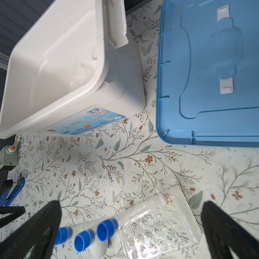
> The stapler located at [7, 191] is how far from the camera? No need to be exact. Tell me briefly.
It's roughly 55 centimeters from the lens.
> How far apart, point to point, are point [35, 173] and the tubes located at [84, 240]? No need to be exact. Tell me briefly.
About 48 centimeters.
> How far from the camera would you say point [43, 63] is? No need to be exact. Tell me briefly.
That's 42 centimeters.
